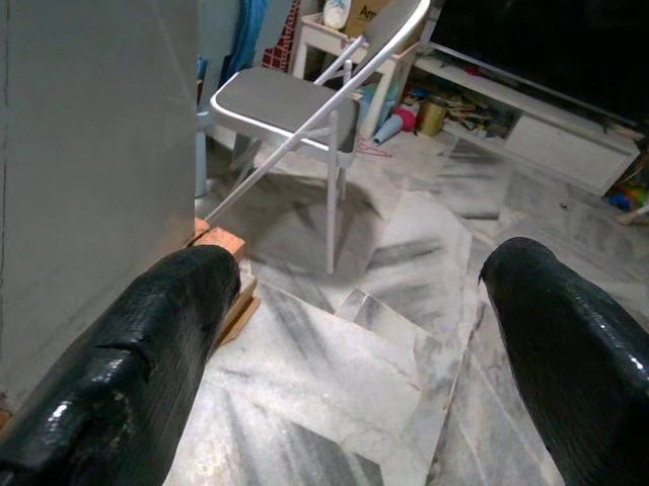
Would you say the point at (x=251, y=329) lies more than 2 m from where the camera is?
No
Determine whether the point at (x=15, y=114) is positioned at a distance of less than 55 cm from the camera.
Yes
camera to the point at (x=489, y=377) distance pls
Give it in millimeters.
Approx. 1063 mm
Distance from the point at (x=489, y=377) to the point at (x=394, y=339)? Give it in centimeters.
Approx. 26.1 cm
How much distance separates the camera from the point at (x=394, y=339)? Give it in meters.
Approx. 1.078 m
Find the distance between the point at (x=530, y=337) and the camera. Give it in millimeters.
Approx. 81 mm
